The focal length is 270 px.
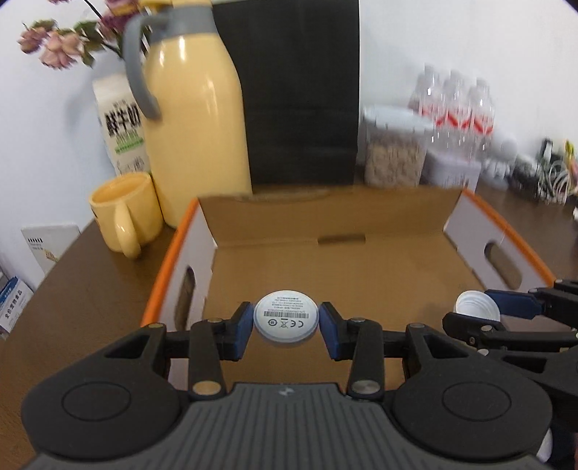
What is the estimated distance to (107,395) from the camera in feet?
0.151

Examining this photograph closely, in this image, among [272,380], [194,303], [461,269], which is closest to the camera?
[272,380]

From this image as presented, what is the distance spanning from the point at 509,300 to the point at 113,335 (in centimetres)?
35.1

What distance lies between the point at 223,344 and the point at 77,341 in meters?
0.231

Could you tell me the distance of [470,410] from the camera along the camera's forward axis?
4.2 centimetres

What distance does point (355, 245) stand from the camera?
31.4 centimetres

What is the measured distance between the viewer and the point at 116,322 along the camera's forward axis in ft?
0.740

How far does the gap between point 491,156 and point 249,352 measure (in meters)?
0.613

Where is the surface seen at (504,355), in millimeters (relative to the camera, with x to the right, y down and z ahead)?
(99, 55, 86)

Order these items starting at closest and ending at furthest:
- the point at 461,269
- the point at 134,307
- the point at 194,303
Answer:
the point at 194,303
the point at 134,307
the point at 461,269

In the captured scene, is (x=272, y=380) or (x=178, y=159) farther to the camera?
(x=178, y=159)

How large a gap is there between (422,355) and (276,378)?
148 millimetres

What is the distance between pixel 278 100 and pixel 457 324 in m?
0.381

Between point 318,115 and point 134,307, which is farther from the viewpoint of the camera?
point 318,115

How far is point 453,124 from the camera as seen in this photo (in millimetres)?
427

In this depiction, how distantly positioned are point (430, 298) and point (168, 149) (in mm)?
331

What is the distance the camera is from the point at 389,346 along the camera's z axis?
3.69 inches

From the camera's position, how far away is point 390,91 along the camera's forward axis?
455 mm

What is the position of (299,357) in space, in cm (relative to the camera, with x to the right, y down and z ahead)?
(0.9, 9.8, 20.3)

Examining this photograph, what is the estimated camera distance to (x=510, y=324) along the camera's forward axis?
0.193 meters

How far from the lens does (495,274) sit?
0.228 meters

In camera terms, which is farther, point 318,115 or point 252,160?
point 252,160

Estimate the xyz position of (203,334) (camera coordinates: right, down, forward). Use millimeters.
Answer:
(-30, 35, 88)
